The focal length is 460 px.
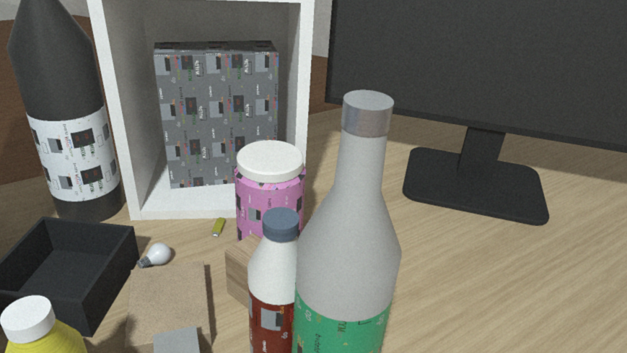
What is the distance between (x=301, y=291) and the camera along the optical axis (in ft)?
1.094

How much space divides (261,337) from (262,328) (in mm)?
14

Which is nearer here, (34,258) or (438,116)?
(34,258)

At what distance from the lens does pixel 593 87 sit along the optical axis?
0.632m

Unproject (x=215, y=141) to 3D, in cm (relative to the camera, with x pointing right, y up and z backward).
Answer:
(-13.9, 5.0, -65.2)

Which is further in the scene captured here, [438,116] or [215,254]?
[438,116]

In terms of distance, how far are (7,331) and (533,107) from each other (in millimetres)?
667

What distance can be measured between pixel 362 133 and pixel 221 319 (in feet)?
1.059

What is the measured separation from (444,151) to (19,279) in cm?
67.0

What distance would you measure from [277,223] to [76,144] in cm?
33.1

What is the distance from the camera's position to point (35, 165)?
2.117m

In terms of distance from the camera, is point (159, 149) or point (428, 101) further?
point (159, 149)

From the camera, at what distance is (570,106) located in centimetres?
65.3

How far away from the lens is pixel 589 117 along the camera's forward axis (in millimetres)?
653

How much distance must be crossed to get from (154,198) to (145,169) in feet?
0.145

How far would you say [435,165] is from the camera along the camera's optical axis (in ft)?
2.584

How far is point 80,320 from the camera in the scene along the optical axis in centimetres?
46.0

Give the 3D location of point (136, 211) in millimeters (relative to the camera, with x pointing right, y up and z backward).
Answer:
(-242, -48, -628)

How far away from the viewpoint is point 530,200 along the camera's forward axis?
0.715 meters

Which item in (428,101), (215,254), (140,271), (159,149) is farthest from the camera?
(159,149)

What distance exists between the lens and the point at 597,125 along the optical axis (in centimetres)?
65.5

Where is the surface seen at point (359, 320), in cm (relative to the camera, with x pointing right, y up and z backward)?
(3.2, -10.1, -32.3)

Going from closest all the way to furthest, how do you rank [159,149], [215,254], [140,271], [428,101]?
[140,271]
[215,254]
[428,101]
[159,149]
